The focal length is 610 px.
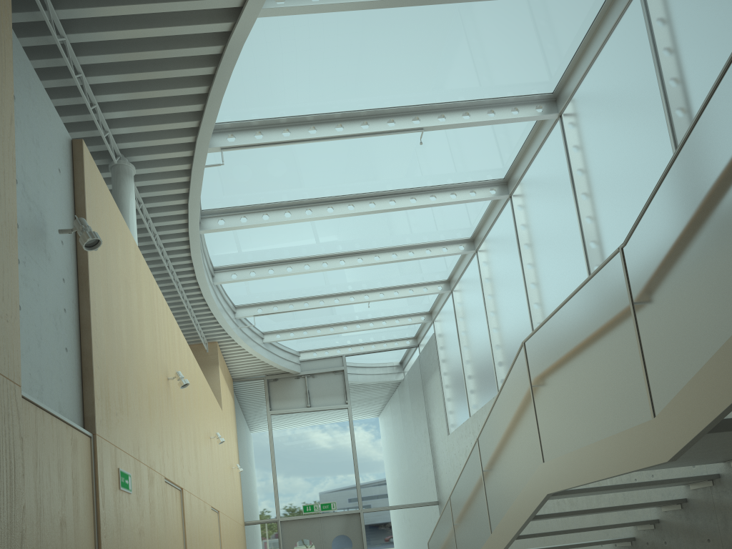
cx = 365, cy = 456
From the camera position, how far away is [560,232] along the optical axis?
744cm

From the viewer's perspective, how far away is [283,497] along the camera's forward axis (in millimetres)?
14545

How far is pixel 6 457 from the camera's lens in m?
2.58

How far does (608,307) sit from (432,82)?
4354 mm

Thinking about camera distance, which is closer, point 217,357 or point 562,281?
point 562,281

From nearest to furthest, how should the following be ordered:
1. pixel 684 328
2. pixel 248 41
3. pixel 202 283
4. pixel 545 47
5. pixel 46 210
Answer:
1. pixel 684 328
2. pixel 46 210
3. pixel 248 41
4. pixel 545 47
5. pixel 202 283

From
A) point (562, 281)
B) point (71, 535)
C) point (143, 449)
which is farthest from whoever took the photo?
point (562, 281)

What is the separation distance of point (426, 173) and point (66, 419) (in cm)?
658

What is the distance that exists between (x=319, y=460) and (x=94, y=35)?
10.7 m

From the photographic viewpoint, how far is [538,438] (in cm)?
481

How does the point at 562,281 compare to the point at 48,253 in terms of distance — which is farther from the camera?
the point at 562,281

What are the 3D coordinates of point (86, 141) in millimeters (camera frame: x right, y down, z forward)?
(-2684, -3030, 5839)

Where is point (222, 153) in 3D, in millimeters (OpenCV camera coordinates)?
(-1566, -3310, 6635)

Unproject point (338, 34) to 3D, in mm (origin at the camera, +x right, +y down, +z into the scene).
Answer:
(-258, -3952, 5692)

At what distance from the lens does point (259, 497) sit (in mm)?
14478

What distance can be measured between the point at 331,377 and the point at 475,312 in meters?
5.18

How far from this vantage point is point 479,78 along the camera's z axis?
663 cm

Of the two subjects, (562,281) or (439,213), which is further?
(439,213)

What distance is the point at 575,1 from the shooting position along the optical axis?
5.83 m

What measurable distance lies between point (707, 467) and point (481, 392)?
19.7 feet

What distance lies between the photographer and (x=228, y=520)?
10899 millimetres

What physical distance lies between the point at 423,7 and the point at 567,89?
87.3 inches

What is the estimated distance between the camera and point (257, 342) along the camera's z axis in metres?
13.0
